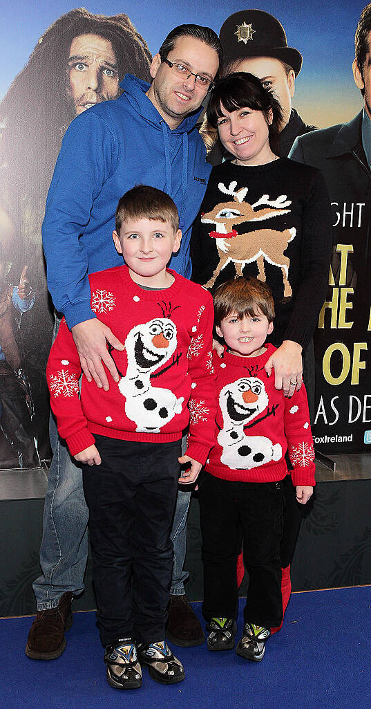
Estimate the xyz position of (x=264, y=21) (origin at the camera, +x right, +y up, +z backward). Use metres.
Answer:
(0.29, 1.24, -2.31)

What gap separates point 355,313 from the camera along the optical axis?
248 cm

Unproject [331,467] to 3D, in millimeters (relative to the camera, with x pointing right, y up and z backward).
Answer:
(533, -413, -2256)

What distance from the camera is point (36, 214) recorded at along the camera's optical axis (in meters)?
2.19

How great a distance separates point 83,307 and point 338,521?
3.99ft

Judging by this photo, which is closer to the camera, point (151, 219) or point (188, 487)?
point (151, 219)

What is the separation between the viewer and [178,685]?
1.54m

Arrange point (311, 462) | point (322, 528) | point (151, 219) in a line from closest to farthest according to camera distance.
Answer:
point (151, 219) < point (311, 462) < point (322, 528)

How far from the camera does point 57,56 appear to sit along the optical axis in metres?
2.13

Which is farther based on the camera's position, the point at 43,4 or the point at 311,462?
the point at 43,4

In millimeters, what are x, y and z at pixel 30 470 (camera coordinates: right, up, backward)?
(-560, -420, -2242)

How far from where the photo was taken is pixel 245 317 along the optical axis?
1.59 meters

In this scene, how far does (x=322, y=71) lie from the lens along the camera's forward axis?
2.36 metres

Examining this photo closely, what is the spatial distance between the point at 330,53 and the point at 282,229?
1.10 m

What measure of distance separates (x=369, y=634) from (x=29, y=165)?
1850 mm

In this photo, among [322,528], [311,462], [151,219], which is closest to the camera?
[151,219]

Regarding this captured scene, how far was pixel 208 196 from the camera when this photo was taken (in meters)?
1.76

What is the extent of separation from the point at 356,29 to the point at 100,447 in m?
1.92

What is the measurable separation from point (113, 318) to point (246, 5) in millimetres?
1498

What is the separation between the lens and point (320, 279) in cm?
167

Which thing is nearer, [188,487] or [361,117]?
[188,487]

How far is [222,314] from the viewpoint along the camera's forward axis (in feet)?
5.32

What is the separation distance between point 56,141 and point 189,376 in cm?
110
